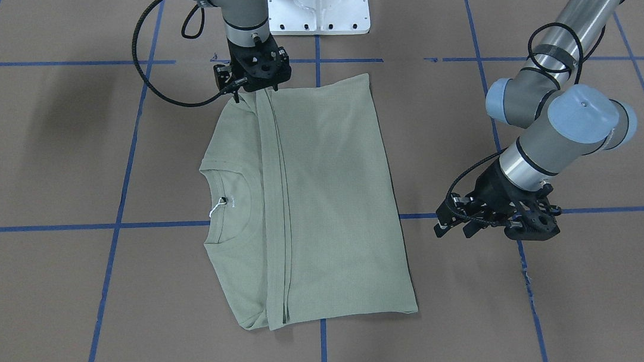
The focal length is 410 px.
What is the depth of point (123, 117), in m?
0.916
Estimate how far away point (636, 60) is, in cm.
105.1
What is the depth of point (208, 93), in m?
0.948
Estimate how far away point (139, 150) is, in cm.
88.0
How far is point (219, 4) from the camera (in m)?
0.628
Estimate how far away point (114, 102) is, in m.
0.925
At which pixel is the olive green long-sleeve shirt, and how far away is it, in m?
(304, 218), 0.825 m
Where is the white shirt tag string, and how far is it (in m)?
(219, 202), 0.835 m
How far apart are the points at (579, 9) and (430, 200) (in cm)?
43.6
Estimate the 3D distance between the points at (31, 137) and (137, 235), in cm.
33.9
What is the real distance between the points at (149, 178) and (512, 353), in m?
0.778
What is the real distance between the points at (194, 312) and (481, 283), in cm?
54.3
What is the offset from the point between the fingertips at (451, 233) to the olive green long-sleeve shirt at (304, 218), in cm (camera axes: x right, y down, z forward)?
-27.5, -1.6, 8.1
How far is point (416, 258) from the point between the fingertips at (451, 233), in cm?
10.2
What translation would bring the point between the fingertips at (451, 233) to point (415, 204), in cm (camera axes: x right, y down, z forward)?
-4.6, -4.2, 11.1
